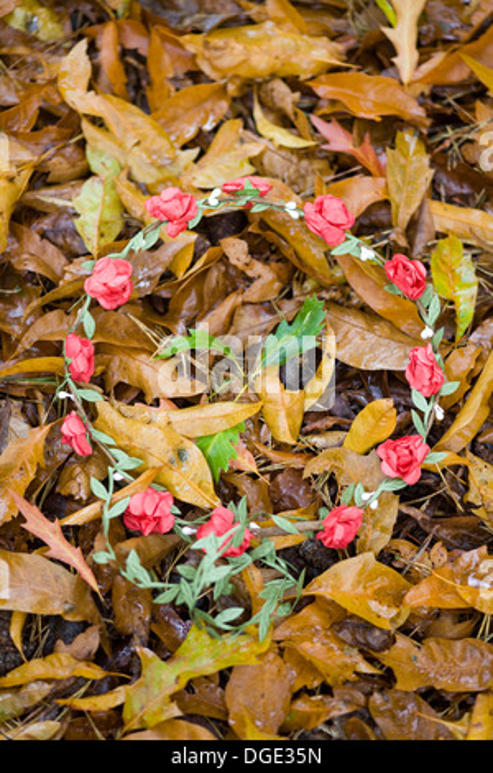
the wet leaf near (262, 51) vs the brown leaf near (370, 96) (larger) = The wet leaf.
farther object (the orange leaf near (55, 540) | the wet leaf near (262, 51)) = The wet leaf.
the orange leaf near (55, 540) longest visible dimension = 6.9 cm.
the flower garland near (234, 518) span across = 19.7 cm.
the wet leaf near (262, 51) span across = 3.3 cm.
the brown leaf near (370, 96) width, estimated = 2.5 cm.
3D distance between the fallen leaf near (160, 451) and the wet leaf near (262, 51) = 25.0 cm.
